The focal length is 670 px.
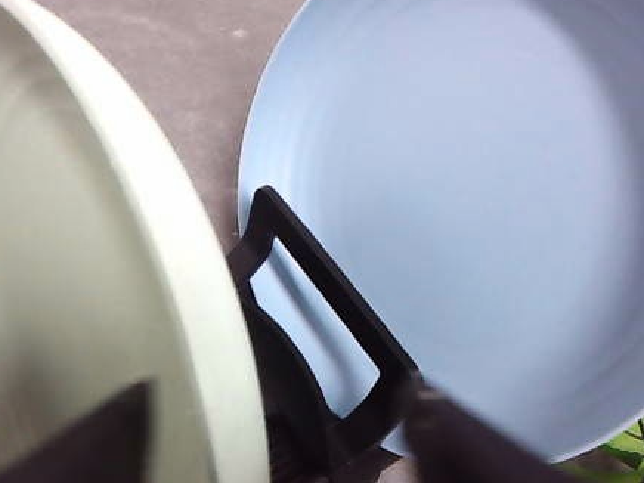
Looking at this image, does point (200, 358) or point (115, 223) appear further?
point (115, 223)

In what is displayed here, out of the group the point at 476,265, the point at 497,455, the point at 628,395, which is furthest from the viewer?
the point at 476,265

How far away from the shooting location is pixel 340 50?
288 mm

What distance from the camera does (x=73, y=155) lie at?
0.500 feet

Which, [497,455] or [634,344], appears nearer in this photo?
[497,455]

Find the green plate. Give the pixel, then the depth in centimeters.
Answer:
(48, 278), 17.6 centimeters

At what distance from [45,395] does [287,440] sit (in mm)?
120

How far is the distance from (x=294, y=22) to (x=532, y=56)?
0.097 metres

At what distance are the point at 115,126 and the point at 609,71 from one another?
17.5cm

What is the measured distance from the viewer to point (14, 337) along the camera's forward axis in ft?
0.663

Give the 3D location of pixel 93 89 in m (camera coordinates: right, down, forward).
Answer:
(-0.039, -0.026, 0.114)

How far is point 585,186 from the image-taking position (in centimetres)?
23.6

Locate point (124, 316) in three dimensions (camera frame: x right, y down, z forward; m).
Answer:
(-0.044, 0.017, 0.147)

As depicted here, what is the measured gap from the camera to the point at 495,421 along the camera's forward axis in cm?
25.1

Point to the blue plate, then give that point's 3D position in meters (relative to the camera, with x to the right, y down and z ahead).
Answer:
(504,173), at (0.067, -0.025, 0.255)

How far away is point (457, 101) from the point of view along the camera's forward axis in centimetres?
26.5

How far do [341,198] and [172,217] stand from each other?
187 mm

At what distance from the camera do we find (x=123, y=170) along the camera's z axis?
0.109 metres

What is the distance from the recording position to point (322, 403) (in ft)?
0.901
